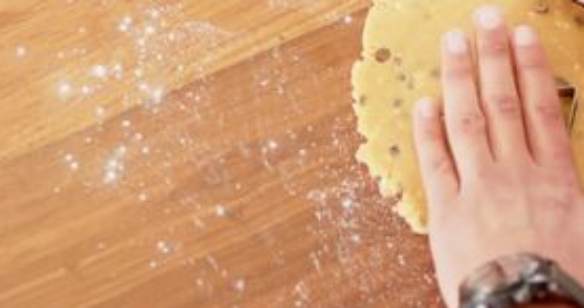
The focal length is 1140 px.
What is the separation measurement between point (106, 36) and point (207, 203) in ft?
0.60

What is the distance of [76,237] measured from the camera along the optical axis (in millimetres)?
921

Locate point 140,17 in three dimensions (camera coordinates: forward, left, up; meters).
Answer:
(1.00, 0.13, 0.12)

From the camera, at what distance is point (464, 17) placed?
3.20ft

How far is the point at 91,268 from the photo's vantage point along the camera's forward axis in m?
0.91

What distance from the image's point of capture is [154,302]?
35.2 inches

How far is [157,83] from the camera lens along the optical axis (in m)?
0.97

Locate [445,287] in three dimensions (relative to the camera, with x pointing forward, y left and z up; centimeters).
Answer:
(84, -11, -10)

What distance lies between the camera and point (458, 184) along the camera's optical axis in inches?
34.5

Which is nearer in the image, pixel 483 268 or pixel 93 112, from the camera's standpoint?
pixel 483 268

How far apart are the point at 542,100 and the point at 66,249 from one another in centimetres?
40

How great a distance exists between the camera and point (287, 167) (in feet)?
3.08

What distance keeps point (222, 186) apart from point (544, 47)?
0.96 ft

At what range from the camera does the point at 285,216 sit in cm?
92

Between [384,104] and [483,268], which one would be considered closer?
[483,268]

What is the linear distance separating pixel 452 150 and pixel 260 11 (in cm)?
22

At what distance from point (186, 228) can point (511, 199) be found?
0.86 feet

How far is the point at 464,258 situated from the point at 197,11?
13.2 inches

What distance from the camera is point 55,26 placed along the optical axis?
1.00m

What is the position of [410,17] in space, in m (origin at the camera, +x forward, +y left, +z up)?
(0.98, -0.10, 0.12)

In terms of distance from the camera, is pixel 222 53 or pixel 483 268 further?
pixel 222 53
